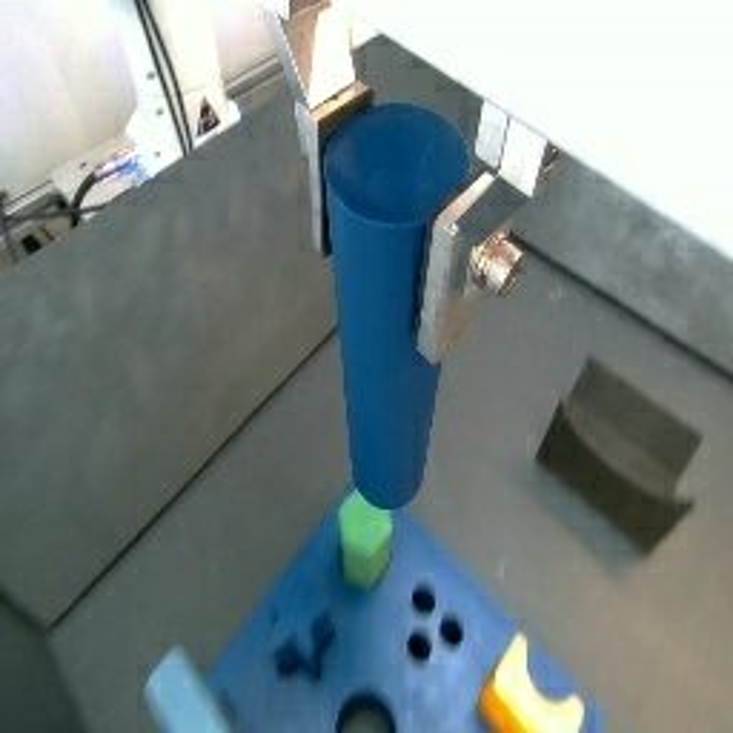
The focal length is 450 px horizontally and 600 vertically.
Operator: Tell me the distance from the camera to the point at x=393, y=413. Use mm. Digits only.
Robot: 176
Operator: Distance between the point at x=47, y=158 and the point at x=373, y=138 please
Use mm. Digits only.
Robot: 929
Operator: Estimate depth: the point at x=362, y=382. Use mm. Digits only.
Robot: 169
